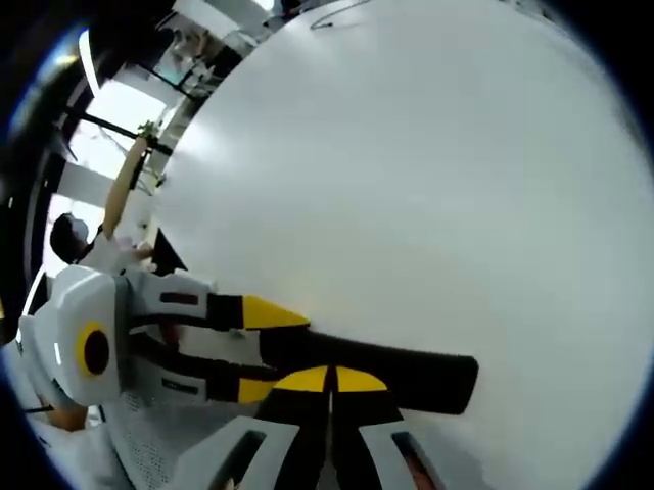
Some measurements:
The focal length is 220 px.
The remote at column 419, row 373 vs point column 421, row 218, which is nearer the lens?
Answer:
the remote at column 419, row 373
Give the depth of point column 295, row 95 relative to the camera.
Answer:
roughly 23.4 cm
Point column 509, row 200 — depth?
Answer:
roughly 10.3 cm
hey which is further back, point column 157, row 208 or point column 456, row 195
Answer:
point column 157, row 208
